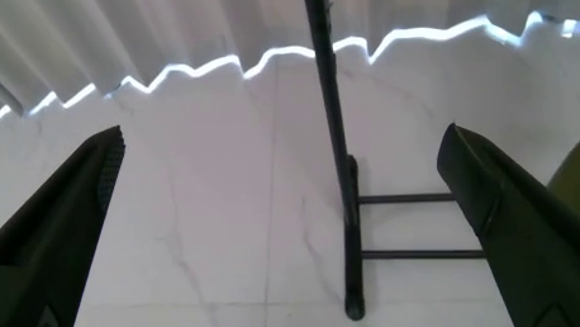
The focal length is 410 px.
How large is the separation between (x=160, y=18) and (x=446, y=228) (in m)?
1.03

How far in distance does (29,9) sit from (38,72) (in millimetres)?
254

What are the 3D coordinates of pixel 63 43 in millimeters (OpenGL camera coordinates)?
(-744, 394, -1265)

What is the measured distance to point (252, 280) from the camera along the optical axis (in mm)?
960

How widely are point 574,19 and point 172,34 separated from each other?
1.21 meters

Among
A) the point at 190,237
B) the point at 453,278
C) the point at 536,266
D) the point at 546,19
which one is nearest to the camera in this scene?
the point at 536,266

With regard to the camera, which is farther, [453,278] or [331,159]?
[331,159]

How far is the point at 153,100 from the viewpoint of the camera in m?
1.38

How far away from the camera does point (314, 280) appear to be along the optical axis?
36.95 inches

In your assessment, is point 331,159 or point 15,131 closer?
point 331,159

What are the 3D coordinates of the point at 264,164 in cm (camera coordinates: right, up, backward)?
(-7.6, -0.2, -115.1)

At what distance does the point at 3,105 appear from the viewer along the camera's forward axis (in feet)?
4.80

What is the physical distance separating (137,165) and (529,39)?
1.23 meters

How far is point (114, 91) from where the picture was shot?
143.5cm

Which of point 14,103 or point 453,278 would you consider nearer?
point 453,278

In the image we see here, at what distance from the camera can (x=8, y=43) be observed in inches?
49.36

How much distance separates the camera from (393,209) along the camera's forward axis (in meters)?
1.00

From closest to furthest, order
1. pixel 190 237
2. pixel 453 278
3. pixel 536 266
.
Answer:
1. pixel 536 266
2. pixel 453 278
3. pixel 190 237

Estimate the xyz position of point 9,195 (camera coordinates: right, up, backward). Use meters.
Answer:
(-0.901, -0.106, -1.228)

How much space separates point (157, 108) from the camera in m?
1.35

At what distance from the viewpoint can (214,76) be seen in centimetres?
139.0

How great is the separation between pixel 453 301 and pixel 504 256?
773 millimetres

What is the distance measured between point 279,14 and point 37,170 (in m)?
0.94
